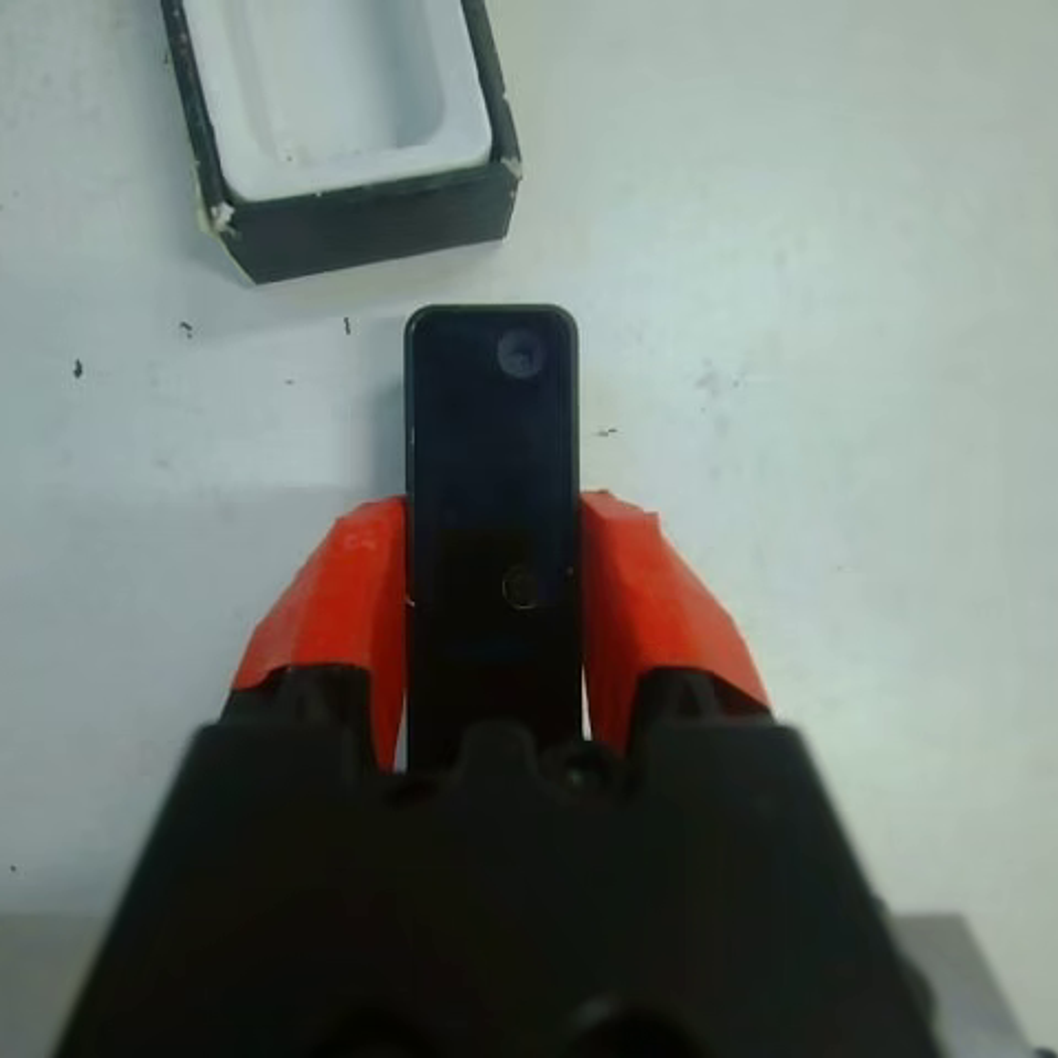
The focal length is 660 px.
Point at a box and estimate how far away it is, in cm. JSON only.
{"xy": [340, 122], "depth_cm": 11.6}
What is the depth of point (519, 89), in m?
0.12
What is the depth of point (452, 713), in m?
0.11
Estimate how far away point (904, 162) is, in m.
0.13
